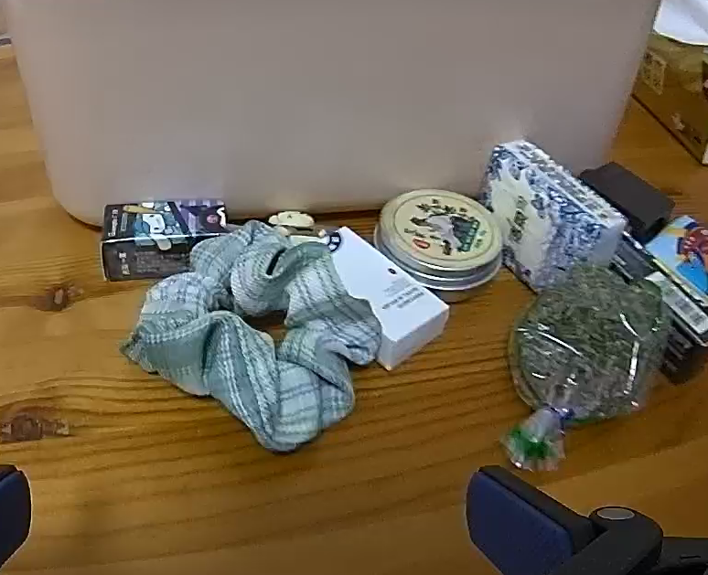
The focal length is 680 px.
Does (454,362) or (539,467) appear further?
(454,362)

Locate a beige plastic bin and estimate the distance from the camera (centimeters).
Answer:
(325,58), 24.3 centimeters

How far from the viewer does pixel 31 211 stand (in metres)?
0.302

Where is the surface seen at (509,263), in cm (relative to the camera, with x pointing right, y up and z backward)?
(6.9, 1.1, -29.7)

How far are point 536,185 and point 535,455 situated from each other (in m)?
0.113

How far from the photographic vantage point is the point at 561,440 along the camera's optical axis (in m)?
0.220

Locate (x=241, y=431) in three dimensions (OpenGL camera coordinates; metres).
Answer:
(-0.037, -0.048, -0.225)

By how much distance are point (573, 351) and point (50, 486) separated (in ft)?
0.610

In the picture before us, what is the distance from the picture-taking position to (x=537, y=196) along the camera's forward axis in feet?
0.899

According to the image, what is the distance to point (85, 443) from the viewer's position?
21.3 centimetres

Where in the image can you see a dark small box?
[160, 237]

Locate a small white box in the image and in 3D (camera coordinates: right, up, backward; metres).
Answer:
(393, 296), at (0.015, -0.003, -0.258)

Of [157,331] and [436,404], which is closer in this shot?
[157,331]

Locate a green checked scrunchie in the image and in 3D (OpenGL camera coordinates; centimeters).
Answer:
(252, 342), at (-3.2, -1.7, -21.2)

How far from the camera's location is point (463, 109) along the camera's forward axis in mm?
275

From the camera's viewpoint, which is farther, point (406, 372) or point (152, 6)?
point (406, 372)

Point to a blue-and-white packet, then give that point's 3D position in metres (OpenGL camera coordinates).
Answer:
[553,214], at (0.082, 0.030, -0.269)

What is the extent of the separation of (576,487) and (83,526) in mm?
163

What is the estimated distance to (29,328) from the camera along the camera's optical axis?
0.811 ft

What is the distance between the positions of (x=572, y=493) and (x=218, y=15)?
0.203 m

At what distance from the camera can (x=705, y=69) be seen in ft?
1.229

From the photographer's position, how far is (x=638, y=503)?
0.710ft

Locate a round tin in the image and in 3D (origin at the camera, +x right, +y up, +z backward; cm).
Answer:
(439,241), at (3.5, 1.9, -27.7)
